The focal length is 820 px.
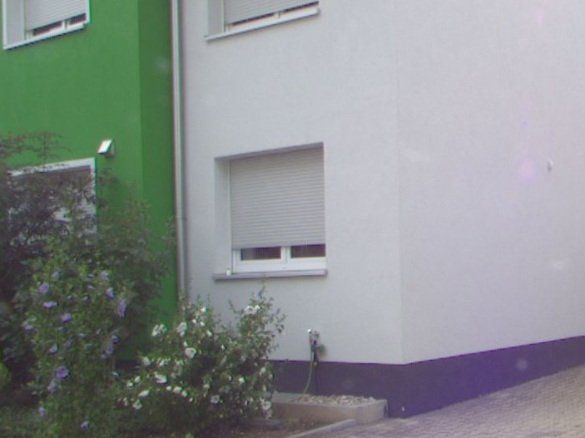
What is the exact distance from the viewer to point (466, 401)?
8.61 metres

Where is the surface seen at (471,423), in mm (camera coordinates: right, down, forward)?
(1643, 1844, 7427)

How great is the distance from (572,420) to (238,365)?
3.12 metres

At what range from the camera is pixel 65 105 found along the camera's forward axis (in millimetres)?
11055

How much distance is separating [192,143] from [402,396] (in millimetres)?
4037

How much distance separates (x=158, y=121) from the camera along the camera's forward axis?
1010cm

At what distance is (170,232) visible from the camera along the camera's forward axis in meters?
10.1

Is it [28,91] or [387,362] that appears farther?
[28,91]

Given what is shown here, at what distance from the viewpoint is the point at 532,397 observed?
28.4ft

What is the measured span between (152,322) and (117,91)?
3142 mm

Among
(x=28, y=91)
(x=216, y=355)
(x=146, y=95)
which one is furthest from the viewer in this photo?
(x=28, y=91)

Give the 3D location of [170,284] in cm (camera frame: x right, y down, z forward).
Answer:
(-135, 76, 1007)

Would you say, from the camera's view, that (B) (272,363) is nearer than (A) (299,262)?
Yes

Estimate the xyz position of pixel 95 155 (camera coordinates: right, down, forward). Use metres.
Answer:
(-2.21, -0.69, 10.57)

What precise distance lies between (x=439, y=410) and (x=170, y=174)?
4.15 meters

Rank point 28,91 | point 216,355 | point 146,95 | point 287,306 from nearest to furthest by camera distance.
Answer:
point 216,355, point 287,306, point 146,95, point 28,91

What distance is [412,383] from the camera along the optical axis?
312 inches

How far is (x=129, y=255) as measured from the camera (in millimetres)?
8449

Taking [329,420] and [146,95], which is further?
[146,95]

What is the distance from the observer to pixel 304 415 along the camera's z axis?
7871 mm

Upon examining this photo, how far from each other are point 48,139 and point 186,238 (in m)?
1.73

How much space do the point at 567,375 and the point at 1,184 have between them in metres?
6.81

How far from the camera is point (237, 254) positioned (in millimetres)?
9997
